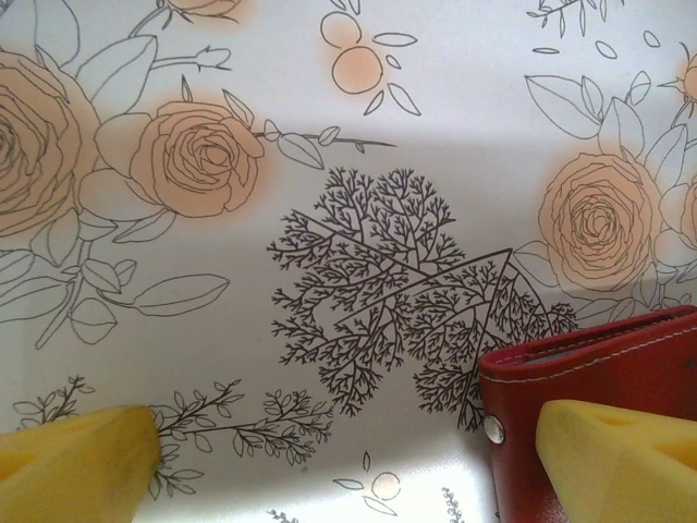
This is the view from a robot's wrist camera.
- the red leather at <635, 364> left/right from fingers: 6.5 centimetres right.
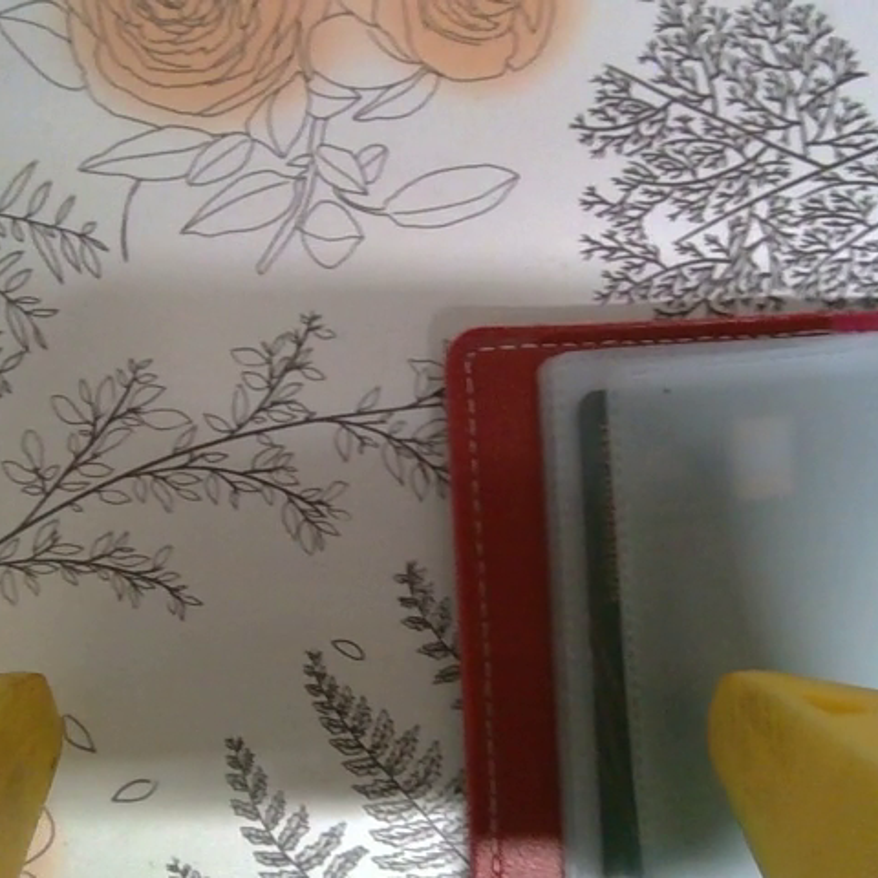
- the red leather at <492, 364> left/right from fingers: 1.2 centimetres right.
